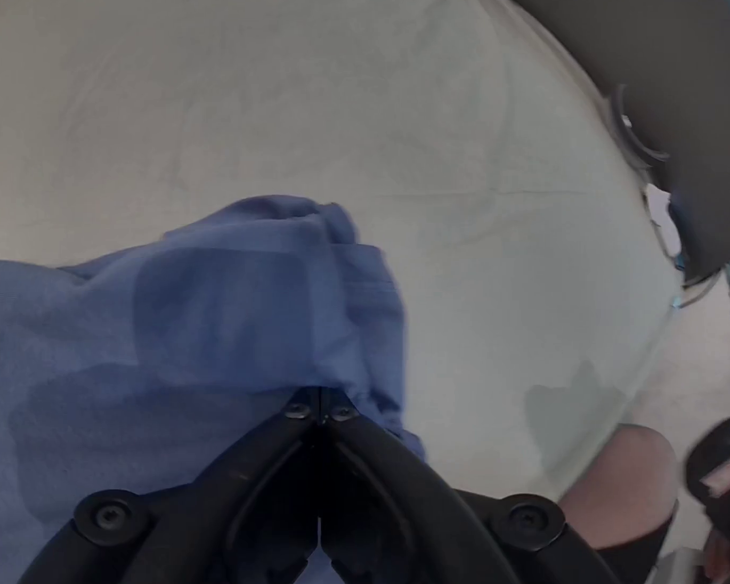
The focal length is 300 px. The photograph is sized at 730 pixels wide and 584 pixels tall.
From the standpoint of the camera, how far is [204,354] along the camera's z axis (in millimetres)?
95

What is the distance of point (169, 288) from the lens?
0.091 metres

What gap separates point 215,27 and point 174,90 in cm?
8.2

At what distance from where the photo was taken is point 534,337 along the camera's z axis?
171 millimetres

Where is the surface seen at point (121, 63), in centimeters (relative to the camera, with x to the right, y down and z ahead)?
(-15.5, -14.7, 11.2)

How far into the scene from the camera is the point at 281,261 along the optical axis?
10.1 cm

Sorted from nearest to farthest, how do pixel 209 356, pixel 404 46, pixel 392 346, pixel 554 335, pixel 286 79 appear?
pixel 209 356, pixel 392 346, pixel 286 79, pixel 554 335, pixel 404 46

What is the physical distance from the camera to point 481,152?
0.196 m

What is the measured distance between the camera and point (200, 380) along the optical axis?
9.5 centimetres

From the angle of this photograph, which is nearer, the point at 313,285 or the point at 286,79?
the point at 313,285

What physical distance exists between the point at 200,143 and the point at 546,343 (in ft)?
0.760

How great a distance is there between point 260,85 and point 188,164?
0.236 feet

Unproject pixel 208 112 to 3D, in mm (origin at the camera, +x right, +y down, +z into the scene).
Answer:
(-82, -96, 128)

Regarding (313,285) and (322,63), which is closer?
(313,285)

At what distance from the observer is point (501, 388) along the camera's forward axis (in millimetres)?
153

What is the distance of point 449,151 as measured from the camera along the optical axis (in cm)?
18.3

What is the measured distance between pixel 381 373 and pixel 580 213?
0.248m

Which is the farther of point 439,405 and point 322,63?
point 322,63

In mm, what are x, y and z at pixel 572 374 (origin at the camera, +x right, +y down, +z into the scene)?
(146, 61, 180)

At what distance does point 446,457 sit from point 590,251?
0.711 ft

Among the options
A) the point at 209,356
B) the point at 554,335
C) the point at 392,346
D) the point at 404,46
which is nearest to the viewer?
the point at 209,356

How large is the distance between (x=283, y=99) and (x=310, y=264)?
0.369 feet

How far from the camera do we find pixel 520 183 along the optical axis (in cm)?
20.5
